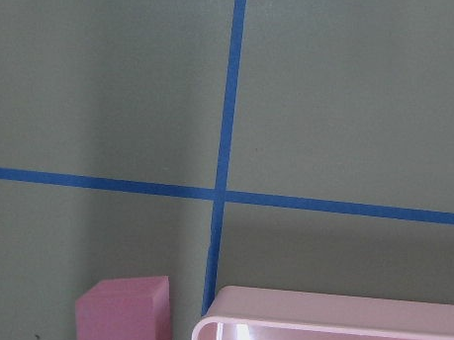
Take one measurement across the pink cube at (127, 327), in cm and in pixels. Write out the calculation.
Physical span ≈ 7.6 cm
Edges: (77, 330), (170, 325)
Span in the image = √((170 − 77)² + (330 − 325)²) = 93 px
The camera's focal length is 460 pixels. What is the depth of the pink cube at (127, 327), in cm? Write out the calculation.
Distance = focal length × physical span ÷ span in the image = 460 × 7.6 ÷ 93 = 37.6 cm
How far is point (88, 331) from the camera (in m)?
0.345
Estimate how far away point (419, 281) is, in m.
0.407
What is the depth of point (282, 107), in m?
0.407
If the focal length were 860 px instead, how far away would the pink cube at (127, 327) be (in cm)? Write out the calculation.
Distance = focal length × physical span ÷ span in the image = 860 × 7.6 ÷ 93 = 70.3 cm
